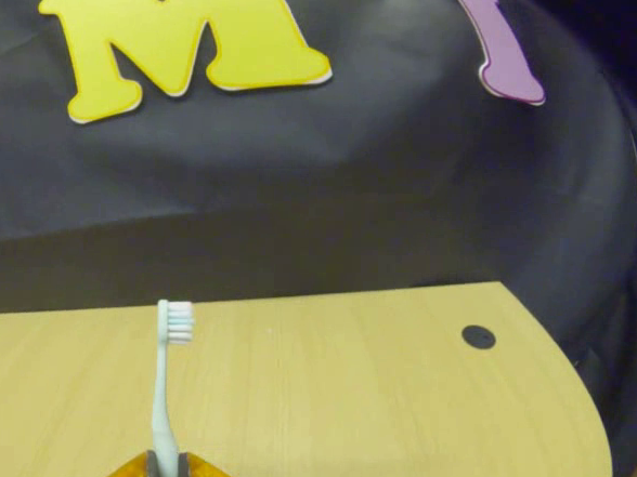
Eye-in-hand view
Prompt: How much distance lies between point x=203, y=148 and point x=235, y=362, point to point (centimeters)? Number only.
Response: 31.2

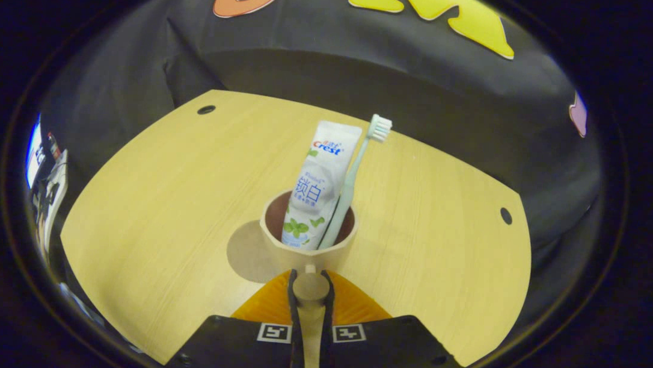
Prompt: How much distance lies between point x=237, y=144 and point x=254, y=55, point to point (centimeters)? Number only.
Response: 34.6

